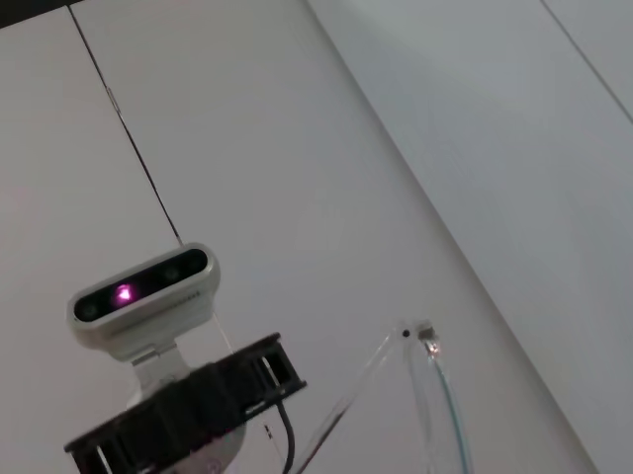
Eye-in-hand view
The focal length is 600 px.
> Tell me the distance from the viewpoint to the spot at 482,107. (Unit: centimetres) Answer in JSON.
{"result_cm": 66.2}
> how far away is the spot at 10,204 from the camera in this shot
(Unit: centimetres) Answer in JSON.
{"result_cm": 72.9}
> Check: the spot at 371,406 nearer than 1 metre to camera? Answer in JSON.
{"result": true}
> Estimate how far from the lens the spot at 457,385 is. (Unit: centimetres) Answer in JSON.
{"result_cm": 76.6}
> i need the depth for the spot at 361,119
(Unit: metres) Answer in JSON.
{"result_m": 0.845}
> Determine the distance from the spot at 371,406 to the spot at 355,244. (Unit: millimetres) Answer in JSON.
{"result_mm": 206}
